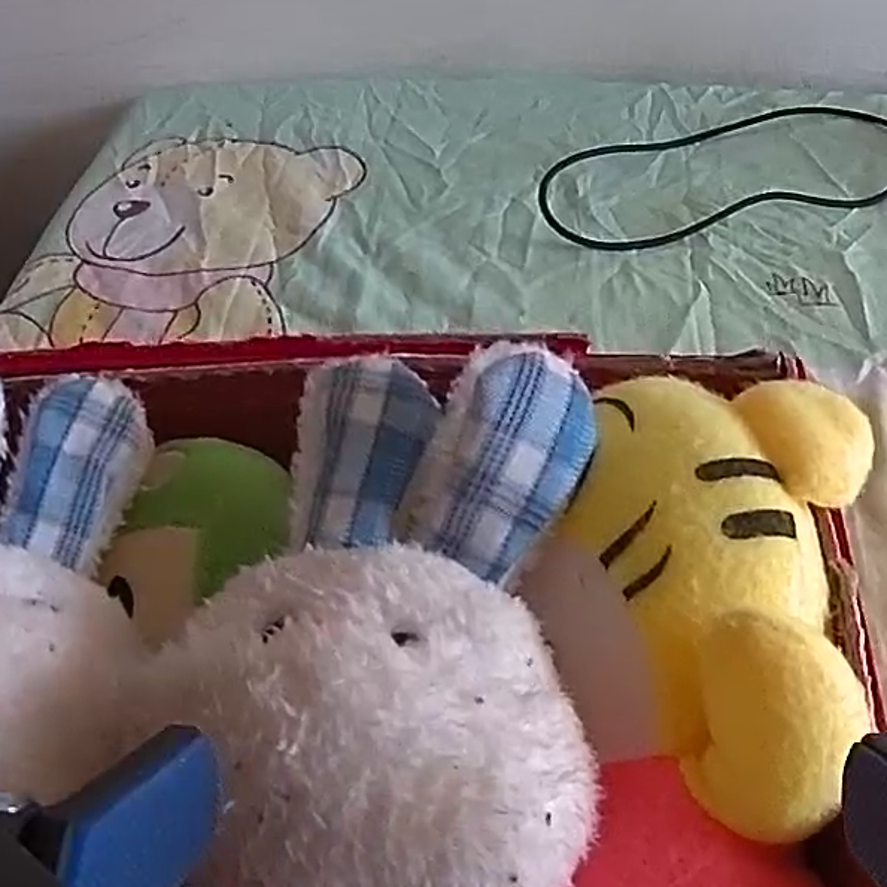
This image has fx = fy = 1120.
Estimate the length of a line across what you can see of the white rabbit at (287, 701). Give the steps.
Real size ≈ 7.0 cm
Endpoints: (139, 707), (562, 692)
Size in pixels = √((562 − 139)² + (707 − 692)²) = 423 px
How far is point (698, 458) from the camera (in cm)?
21.9
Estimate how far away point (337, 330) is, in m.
0.477
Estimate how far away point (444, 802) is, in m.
0.163
